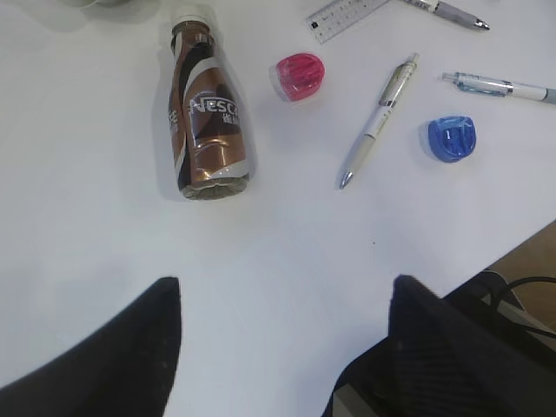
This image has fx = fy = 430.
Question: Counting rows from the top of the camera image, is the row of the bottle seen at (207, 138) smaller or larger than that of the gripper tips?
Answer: smaller

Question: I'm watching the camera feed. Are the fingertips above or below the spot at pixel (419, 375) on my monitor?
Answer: above

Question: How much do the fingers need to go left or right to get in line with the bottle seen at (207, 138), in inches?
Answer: left 2.3

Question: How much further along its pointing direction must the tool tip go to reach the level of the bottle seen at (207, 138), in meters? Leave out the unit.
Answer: 0.220

